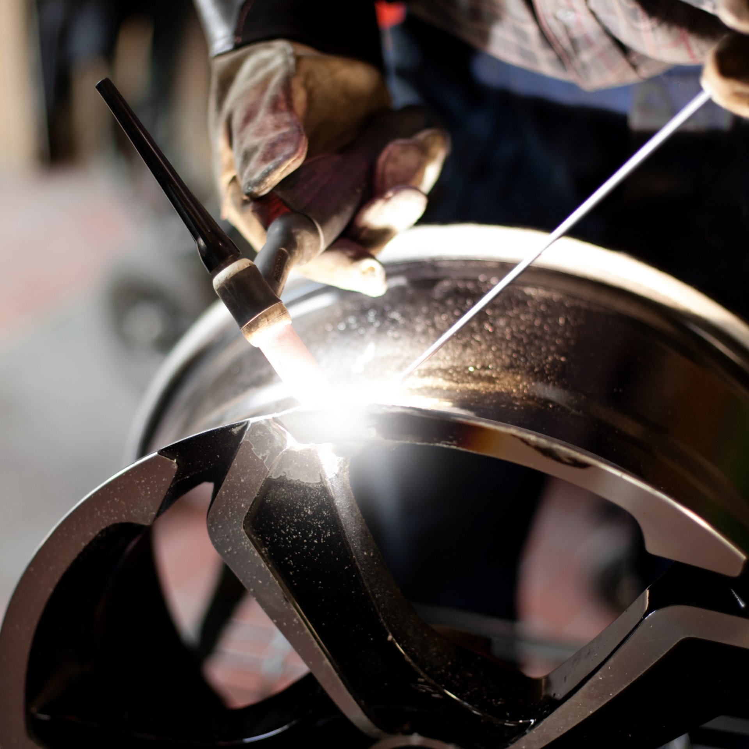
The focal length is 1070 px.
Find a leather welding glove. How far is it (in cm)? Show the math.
Pixel: (301, 127)
Edges: (222, 55), (395, 233)
Apparent span = √((395 - 222)² + (233 - 55)²) = 248 px
Physical span ≈ 14.4 cm
Distance from the camera = focal length · physical span / apparent span = 1070 · 14.4 / 248 = 62.1 cm
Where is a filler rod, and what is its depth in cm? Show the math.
Pixel: (565, 225)
Edges: (401, 378), (706, 93)
Apparent span = √((706 - 401)² + (378 - 93)²) = 417 px
Physical span ≈ 20.2 cm
Distance from the camera = focal length · physical span / apparent span = 1070 · 20.2 / 417 = 51.8 cm
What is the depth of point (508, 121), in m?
0.80
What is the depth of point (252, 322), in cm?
48.7
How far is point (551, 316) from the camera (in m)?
0.58
